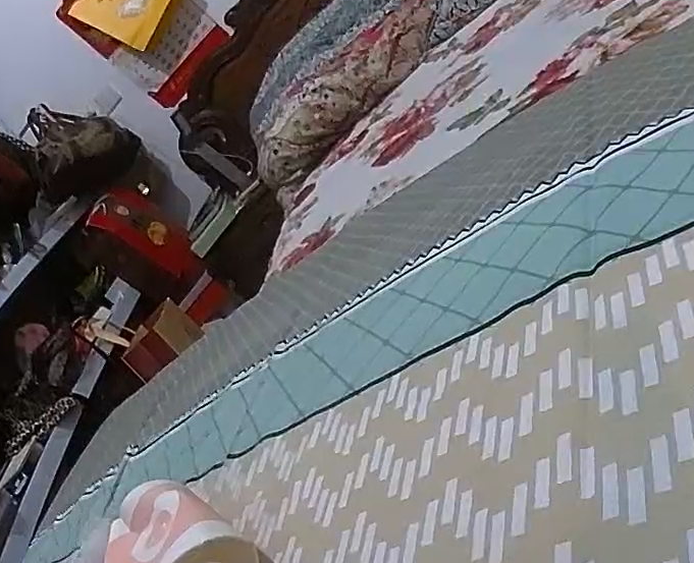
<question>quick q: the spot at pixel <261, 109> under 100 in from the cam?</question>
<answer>Yep</answer>
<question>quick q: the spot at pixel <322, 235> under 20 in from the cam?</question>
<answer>Nope</answer>
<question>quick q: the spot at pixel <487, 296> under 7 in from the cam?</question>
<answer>Nope</answer>
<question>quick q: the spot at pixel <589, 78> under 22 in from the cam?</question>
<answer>Yep</answer>
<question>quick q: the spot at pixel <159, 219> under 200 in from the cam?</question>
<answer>Yep</answer>
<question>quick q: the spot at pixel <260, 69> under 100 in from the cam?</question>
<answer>Yep</answer>
